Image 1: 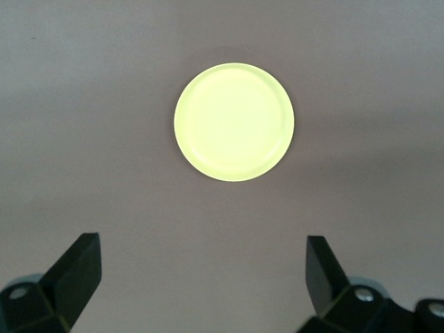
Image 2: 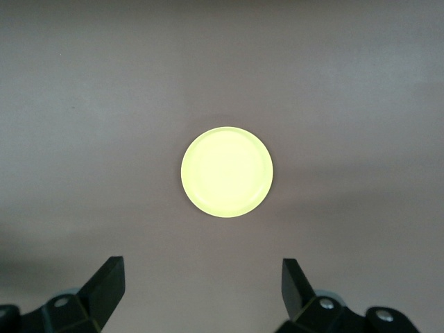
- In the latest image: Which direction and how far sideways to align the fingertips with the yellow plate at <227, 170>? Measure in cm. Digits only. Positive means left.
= -2.1
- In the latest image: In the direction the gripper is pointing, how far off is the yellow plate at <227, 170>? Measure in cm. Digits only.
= 38.8
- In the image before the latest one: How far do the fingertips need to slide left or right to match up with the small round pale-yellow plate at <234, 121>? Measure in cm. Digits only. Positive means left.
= -2.1
